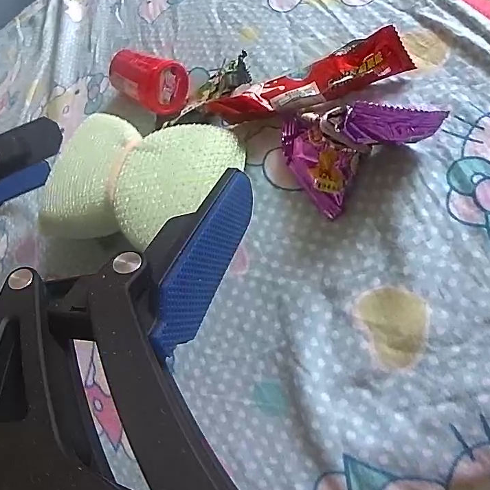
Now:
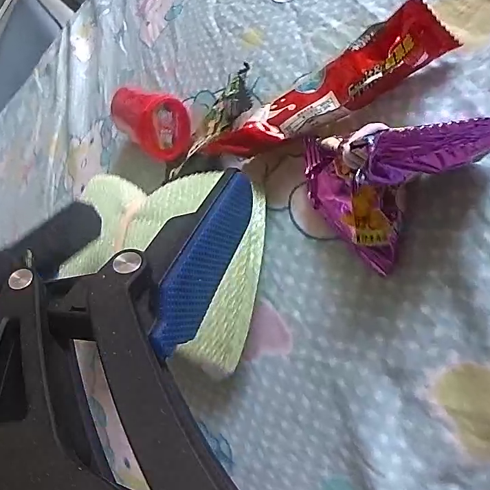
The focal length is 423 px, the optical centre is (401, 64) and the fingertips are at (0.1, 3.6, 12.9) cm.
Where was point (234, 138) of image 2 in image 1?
[231, 102]
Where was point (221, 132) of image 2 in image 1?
[221, 96]
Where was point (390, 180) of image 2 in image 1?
[354, 138]
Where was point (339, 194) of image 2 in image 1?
[309, 154]
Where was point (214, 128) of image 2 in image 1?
[210, 95]
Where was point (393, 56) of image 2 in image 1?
[365, 64]
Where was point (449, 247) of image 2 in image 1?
[384, 203]
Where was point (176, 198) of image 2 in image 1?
[175, 137]
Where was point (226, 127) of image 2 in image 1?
[225, 93]
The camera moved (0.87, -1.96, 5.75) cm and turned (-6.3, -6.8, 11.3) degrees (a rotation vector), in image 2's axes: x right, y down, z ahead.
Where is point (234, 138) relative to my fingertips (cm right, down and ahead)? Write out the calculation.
In image 1: (231, 102)
Lens distortion: large, but it mostly cancels out here
Corrected for the turn = (231, 102) rotated by (6.3, 6.8, -11.3) degrees = (293, 81)
Parallax in x = 293 - 234 = 59 px
Pixels from centre = 293 - 401 = -108 px
Depth = (focal length · move right - pixels from centre · move ahead) / parallax = (423 · 0.87 - (-108) · 5.75) / 59 = (368.01 - (-621)) / 59 = 989.01 / 59 = 16.8 cm
Right of the camera ≈ -7.1 cm
Down from the camera ≈ 3.1 cm
Offset = (right, down, depth) - fingertips = (-7.1, 3.1, 16.8) - (0.1, 3.6, 12.9) = (-7.2, -0.5, 3.9) cm
If I closed now, would that point be between the fingertips? no
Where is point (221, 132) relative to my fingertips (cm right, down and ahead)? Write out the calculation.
In image 1: (221, 96)
Lens distortion: large, but it mostly cancels out here
Corrected for the turn = (221, 96) rotated by (6.3, 6.8, -11.3) degrees = (283, 78)
Parallax in x = 283 - 221 = 62 px
Pixels from centre = 283 - 401 = -118 px
Depth = (focal length · move right - pixels from centre · move ahead) / parallax = (423 · 0.87 - (-118) · 5.75) / 62 = (368.01 - (-678.5)) / 62 = 1046.51 / 62 = 16.9 cm
Right of the camera ≈ -7.8 cm
Down from the camera ≈ 2.9 cm
Offset = (right, down, depth) - fingertips = (-7.8, 2.9, 16.9) - (0.1, 3.6, 12.9) = (-7.9, -0.7, 4.0) cm
If I closed now, would that point be between the fingertips? no
